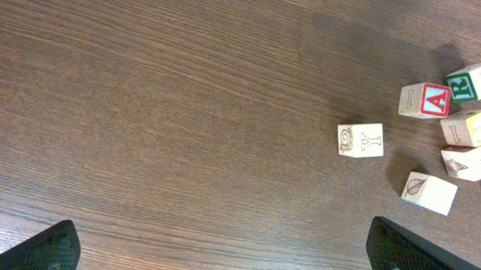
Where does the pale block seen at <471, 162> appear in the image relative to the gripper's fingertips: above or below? Above.
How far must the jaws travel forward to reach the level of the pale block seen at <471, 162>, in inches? 6.8 inches.
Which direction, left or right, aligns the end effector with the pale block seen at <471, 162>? Right.
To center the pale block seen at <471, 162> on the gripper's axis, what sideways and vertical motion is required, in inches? Right: 9.5 inches; down: 3.2 inches.
